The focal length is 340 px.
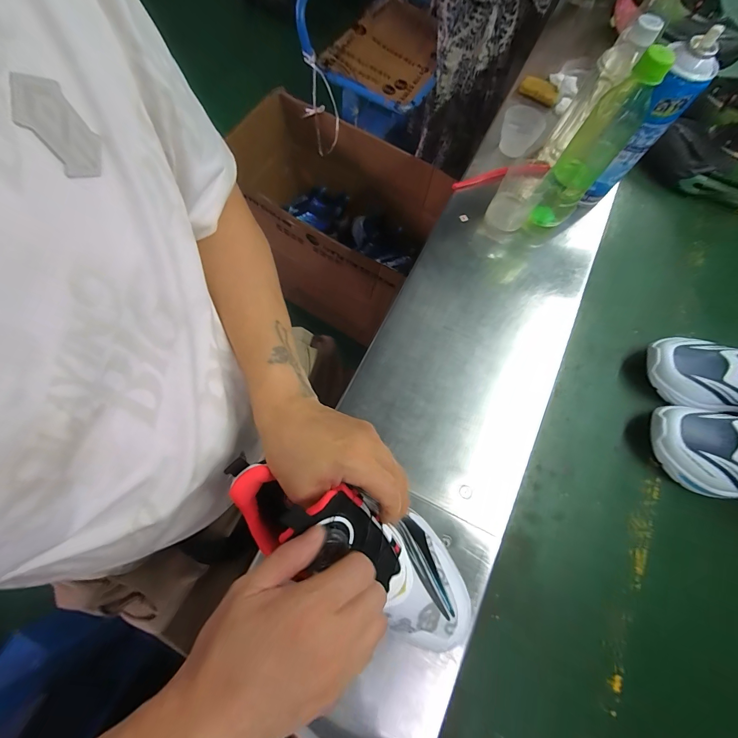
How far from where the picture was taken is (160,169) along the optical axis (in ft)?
0.732

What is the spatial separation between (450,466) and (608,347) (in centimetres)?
31.0

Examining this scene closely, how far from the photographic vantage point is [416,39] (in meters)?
0.911

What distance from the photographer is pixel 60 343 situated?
183mm

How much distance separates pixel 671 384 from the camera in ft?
1.461

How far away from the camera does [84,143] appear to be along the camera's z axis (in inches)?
6.73

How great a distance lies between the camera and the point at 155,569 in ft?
1.203

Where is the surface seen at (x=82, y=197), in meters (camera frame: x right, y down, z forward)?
(-0.148, -0.088, 0.175)

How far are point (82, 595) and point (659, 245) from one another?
0.954 meters

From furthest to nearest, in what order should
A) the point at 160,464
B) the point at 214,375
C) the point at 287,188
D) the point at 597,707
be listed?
the point at 287,188
the point at 597,707
the point at 214,375
the point at 160,464

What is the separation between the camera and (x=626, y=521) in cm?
42.0

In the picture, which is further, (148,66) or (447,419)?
(447,419)

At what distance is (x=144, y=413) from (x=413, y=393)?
28.5cm

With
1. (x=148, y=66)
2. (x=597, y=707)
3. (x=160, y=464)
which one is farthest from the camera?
(x=597, y=707)

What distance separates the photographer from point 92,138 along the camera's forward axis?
6.89 inches

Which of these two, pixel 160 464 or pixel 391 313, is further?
pixel 391 313

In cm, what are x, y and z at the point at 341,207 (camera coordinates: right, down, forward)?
(-9.1, -53.5, 111.9)

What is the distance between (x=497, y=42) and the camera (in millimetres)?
803

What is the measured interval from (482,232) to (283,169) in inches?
33.79

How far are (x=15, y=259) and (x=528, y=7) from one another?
43.10 inches

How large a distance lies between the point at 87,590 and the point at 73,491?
0.253 m

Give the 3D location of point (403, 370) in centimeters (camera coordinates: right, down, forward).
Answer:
(4.5, 0.2, 43.6)
